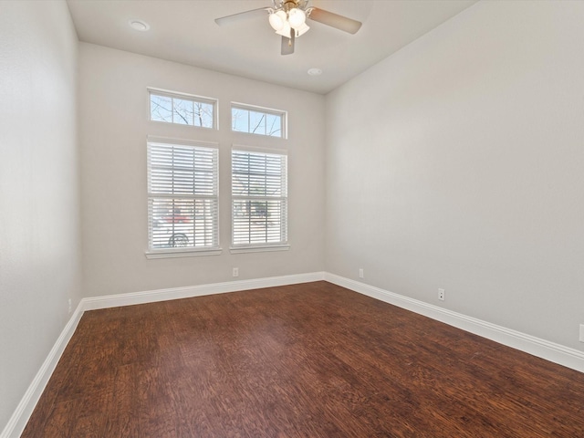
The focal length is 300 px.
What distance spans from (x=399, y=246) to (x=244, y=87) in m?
3.15

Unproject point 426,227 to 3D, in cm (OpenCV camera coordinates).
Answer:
(152, 10, 335)

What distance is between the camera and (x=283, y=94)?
15.4 ft

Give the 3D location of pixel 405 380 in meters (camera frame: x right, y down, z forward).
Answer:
(0.79, 1.11, 2.05)

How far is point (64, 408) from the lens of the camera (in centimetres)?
176

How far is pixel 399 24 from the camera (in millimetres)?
3133

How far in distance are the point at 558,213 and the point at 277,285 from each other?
3472 mm

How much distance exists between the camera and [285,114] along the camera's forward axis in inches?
187

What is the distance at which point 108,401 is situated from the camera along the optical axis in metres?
1.82

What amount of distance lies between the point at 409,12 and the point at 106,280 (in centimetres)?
447

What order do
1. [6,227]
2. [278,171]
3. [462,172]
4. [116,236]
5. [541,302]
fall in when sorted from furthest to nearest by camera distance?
[278,171] → [116,236] → [462,172] → [541,302] → [6,227]

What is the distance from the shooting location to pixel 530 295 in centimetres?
248

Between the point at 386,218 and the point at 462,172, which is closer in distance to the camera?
the point at 462,172

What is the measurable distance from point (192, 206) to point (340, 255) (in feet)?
7.78

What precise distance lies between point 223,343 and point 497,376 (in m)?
2.14

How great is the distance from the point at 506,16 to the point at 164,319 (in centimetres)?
437

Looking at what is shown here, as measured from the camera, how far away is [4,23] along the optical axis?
149cm

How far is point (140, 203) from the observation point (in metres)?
3.78

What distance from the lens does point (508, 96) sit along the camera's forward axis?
2590 mm

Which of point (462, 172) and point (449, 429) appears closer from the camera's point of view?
point (449, 429)

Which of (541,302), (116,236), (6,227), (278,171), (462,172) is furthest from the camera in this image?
(278,171)

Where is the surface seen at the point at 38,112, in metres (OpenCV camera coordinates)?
(-1.72, -0.72, 2.02)

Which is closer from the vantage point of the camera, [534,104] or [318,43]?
[534,104]
